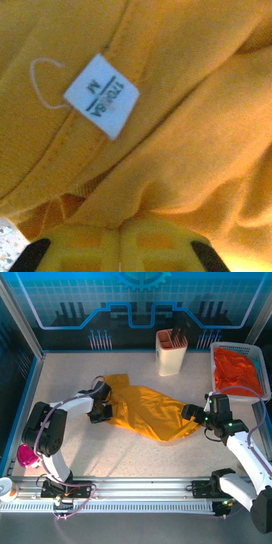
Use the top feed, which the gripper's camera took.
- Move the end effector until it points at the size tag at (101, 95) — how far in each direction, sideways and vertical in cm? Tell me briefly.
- That's 1 centimeter left and 5 centimeters up.
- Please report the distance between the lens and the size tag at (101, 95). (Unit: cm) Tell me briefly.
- I'd estimate 7 centimeters.
